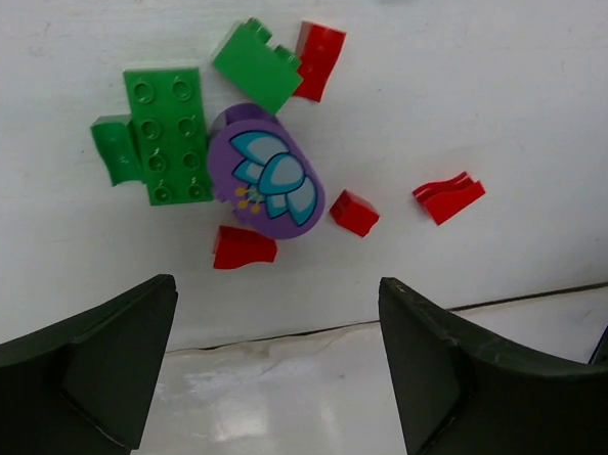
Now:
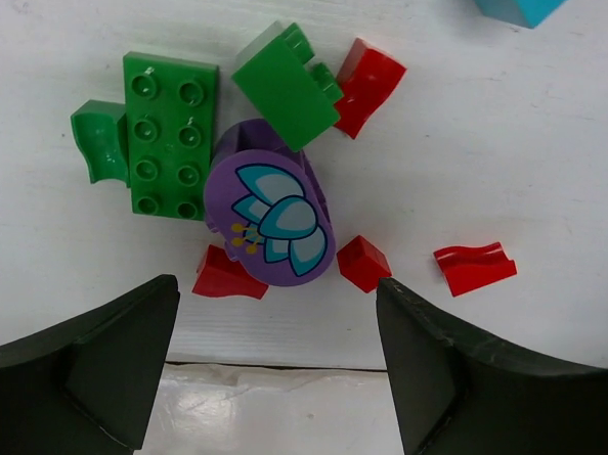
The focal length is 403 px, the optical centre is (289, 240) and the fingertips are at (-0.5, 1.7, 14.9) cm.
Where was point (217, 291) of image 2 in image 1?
[234, 263]
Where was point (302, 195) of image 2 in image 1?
[287, 151]
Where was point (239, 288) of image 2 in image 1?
[252, 256]
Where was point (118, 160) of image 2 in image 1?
[132, 159]
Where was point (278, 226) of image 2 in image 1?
[273, 182]
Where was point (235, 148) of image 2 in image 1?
[226, 124]
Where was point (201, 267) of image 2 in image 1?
[215, 246]
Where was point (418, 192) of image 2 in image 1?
[384, 141]
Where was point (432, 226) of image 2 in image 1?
[404, 168]
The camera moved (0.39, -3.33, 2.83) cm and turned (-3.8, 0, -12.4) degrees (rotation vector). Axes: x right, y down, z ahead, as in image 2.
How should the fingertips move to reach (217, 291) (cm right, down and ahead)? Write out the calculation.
In image 1: (234, 263)
Lens distortion: small
With the camera's turn undone = (234, 263) rotated by (3.8, 0, 12.4) degrees = (233, 224)
Parallax in y = 224 - 291 = -67 px
Pixels from centre = 224 - 240 = -16 px
Depth = (focal length * move down - pixels from centre * move ahead) / parallax = (403 * (-3.33) - (-16) * 2.83) / (-67) = (-1341.99 - (-45.28)) / (-67) = -1296.71 / (-67) = 19.4 cm
Right of the camera = (x - centre x) * depth / focal length = (217 - 289) * 19.4 / 403 = -3.5 cm
Down from the camera = (y - centre y) * depth / focal length = (291 - 240) * 19.4 / 403 = 2.5 cm
Offset = (right, down, depth) - fingertips = (-3.5, 2.5, 19.4) - (-0.5, 1.7, 14.9) = (-3.0, 0.8, 4.5) cm
If I closed now, would that point be between the fingertips? no
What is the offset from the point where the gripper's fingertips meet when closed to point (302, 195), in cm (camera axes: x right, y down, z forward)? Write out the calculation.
In image 1: (287, 151)
Lens distortion: small
With the camera's turn undone = (287, 151) rotated by (3.8, 0, 12.4) degrees = (309, 124)
Parallax in y = 124 - 195 = -71 px
Pixels from centre = 124 - 240 = -116 px
Depth = (focal length * move down - pixels from centre * move ahead) / parallax = (403 * (-3.33) - (-116) * 2.83) / (-71) = (-1341.99 - (-328.28)) / (-71) = -1013.71 / (-71) = 14.3 cm
Right of the camera = (x - centre x) * depth / focal length = (302 - 289) * 14.3 / 403 = 0.5 cm
Down from the camera = (y - centre y) * depth / focal length = (195 - 240) * 14.3 / 403 = -1.6 cm
Offset = (right, down, depth) - fingertips = (0.5, -1.6, 14.3) - (-0.5, 1.7, 14.9) = (1.0, -3.3, -0.6) cm
If I closed now, would that point be between the fingertips? no
